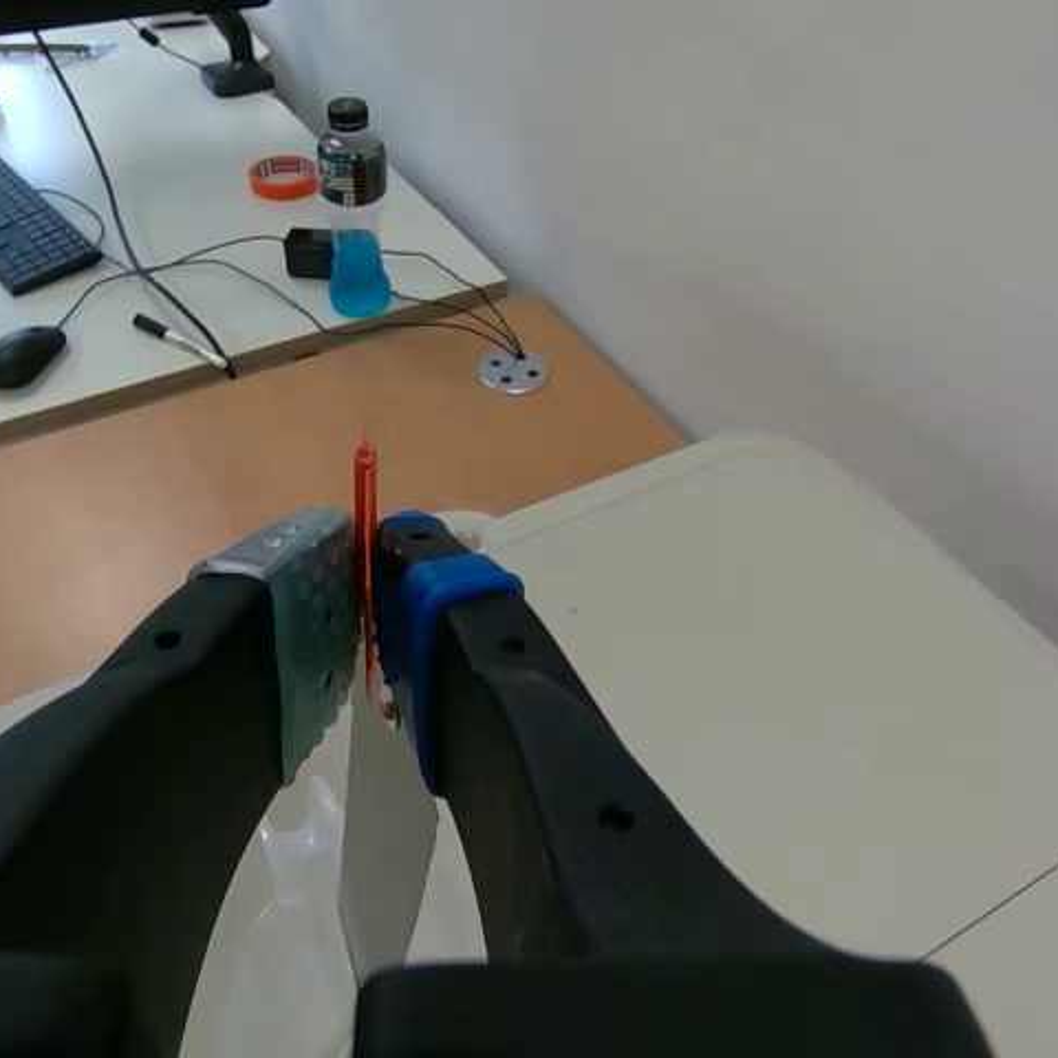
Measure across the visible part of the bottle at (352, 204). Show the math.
True size ≈ 22.5 cm
Opposite edges: (348, 97), (358, 315)
Size in the image = √((358 − 348)² + (315 − 97)²) = 218 px
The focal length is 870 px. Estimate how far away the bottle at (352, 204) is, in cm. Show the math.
Distance = focal length × true size ÷ size in the image = 870 × 22.5 ÷ 218 = 89.8 cm
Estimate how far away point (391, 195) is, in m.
1.142
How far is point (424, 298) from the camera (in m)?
0.984
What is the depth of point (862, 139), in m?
0.580
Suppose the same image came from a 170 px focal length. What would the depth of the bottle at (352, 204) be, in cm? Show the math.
Distance = focal length × true size ÷ size in the image = 170 × 22.5 ÷ 218 = 17.5 cm
